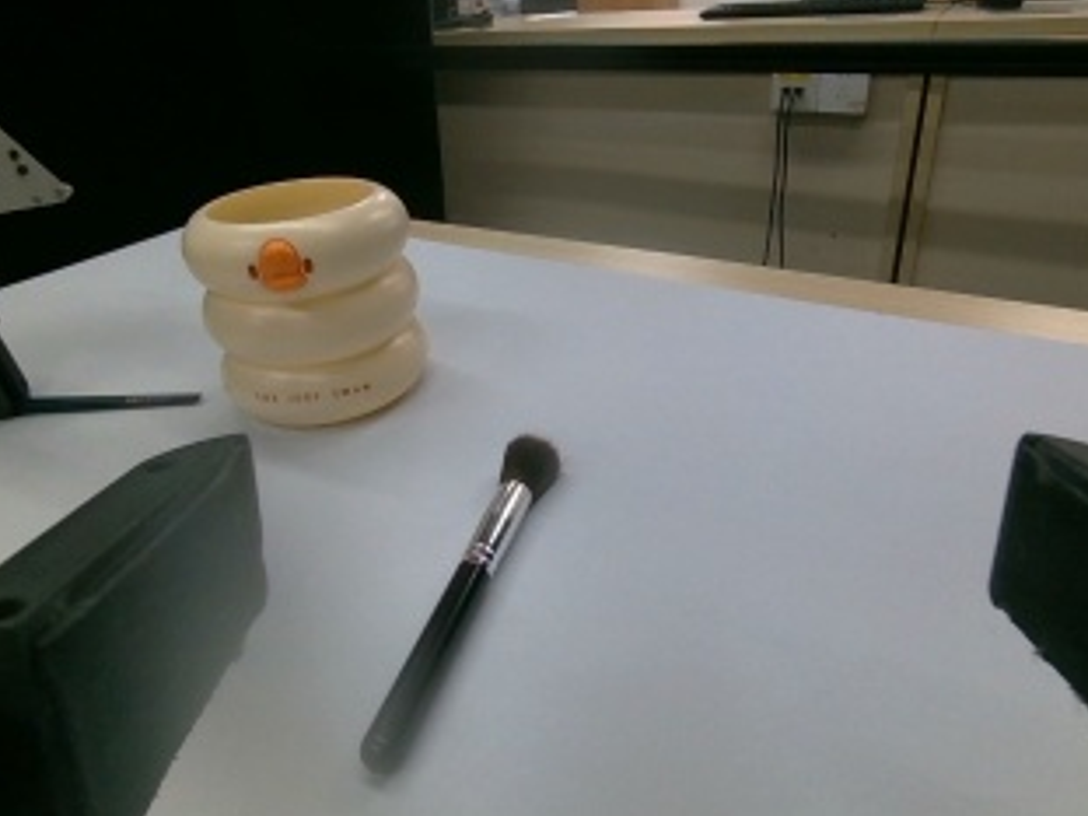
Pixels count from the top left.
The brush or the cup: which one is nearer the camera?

brush

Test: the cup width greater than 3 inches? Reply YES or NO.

YES

